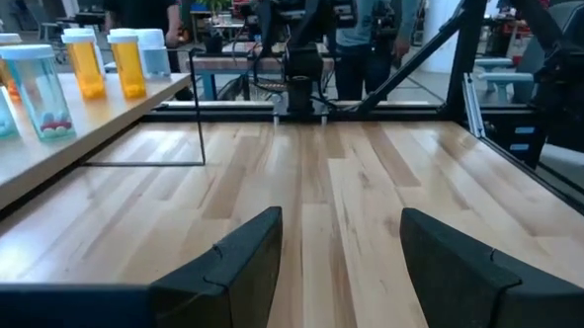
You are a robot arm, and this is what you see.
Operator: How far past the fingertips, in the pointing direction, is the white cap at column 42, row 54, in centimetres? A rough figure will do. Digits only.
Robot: 12
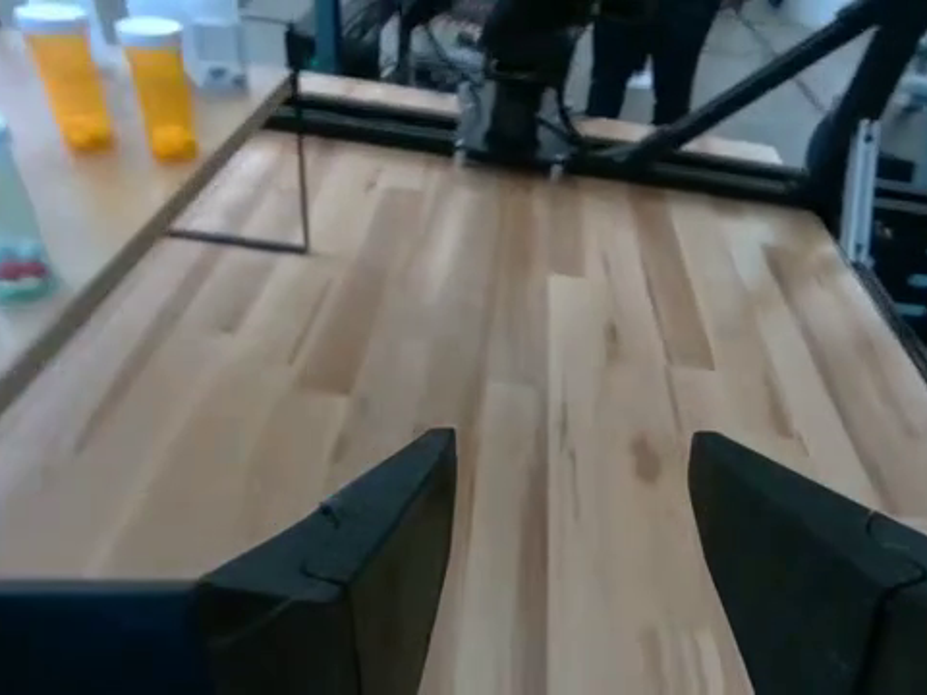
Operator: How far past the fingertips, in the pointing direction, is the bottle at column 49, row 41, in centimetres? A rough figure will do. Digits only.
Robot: 21
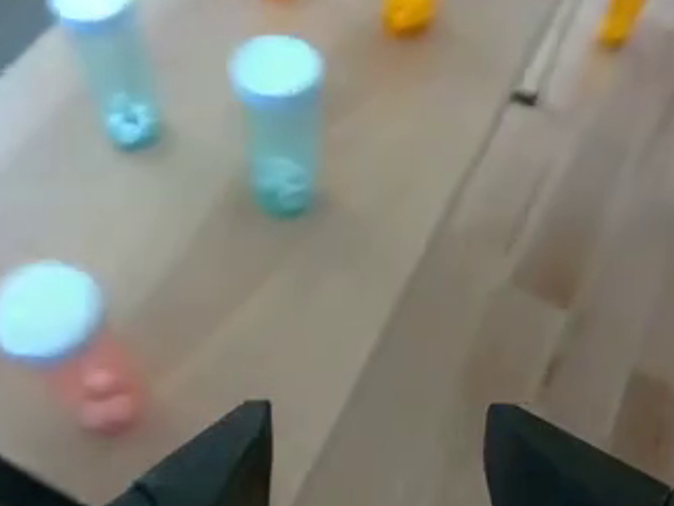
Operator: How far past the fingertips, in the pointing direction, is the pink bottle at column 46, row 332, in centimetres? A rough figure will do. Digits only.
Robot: 5
